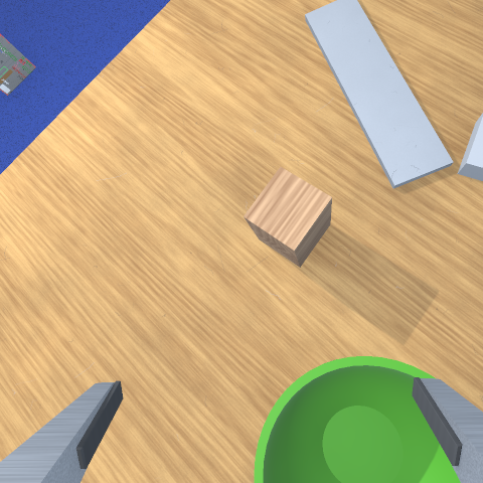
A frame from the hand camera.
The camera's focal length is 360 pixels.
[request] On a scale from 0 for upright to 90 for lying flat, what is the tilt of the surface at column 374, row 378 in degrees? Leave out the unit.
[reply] 29
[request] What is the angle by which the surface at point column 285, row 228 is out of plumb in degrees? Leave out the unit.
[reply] 90
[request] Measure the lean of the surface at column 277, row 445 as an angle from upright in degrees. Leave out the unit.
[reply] 18
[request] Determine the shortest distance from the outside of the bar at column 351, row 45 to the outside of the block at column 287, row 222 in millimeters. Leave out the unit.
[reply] 39
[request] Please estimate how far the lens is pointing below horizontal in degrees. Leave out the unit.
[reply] 71
